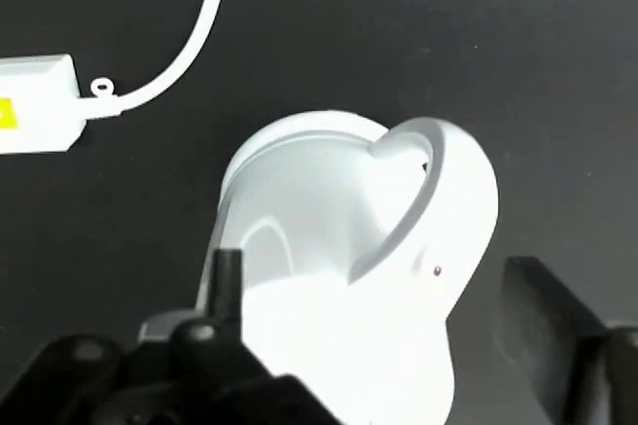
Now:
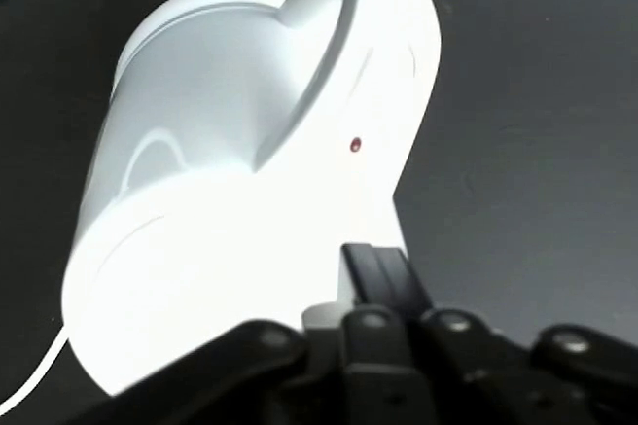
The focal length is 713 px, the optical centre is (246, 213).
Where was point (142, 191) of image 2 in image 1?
[263, 284]
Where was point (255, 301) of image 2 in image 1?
[332, 377]
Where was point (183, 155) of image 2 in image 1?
[292, 260]
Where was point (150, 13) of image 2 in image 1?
[265, 125]
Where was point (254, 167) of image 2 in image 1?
[349, 281]
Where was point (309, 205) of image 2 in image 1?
[385, 315]
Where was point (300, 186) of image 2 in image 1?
[380, 300]
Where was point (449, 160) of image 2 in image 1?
[493, 274]
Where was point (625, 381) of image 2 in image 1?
on the gripper
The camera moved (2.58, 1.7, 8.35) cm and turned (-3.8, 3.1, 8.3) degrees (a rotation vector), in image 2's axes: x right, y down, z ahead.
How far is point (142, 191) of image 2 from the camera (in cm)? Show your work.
In image 1: (263, 284)
Lens distortion: small
Corrected for the turn = (263, 284) rotated by (3.8, -3.1, -8.3) degrees = (231, 236)
Shift in x = 231 − 142 = 89 px
Pixels from centre = 231 − 246 = -15 px
Depth = (focal length × move right − pixels from centre × move ahead) ÷ shift = (713 × 2.58 − (-15) × 8.35) ÷ 89 = (1839.54 − (-125.25)) ÷ 89 = 1964.79 ÷ 89 = 22.1 cm
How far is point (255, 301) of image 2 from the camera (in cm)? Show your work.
In image 1: (332, 377)
Lens distortion: small
Corrected for the turn = (332, 377) rotated by (3.8, -3.1, -8.3) degrees = (311, 316)
Shift in x = 311 − 255 = 56 px
Pixels from centre = 311 − 246 = 65 px
Depth = (focal length × move right − pixels from centre × move ahead) ÷ shift = (713 × 2.58 − 65 × 8.35) ÷ 56 = (1839.54 − 542.75) ÷ 56 = 1296.79 ÷ 56 = 23.2 cm
